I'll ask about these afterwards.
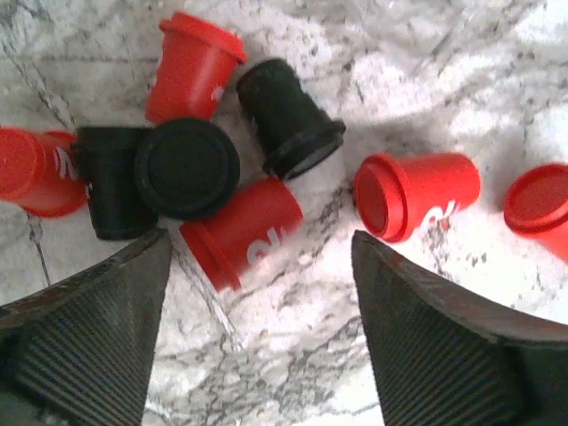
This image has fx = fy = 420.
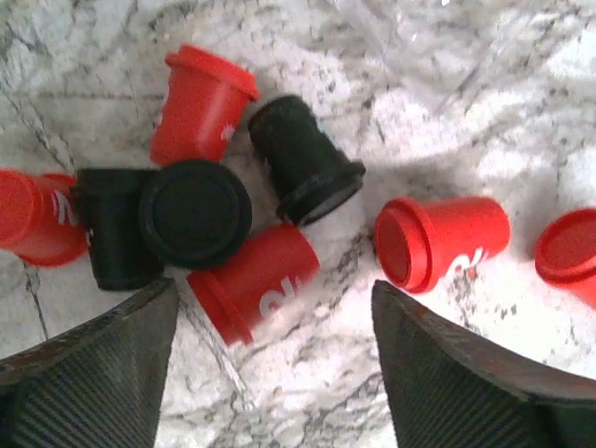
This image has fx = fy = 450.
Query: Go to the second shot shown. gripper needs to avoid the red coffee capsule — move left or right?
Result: left
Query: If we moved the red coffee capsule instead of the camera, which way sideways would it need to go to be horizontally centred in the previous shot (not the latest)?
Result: left
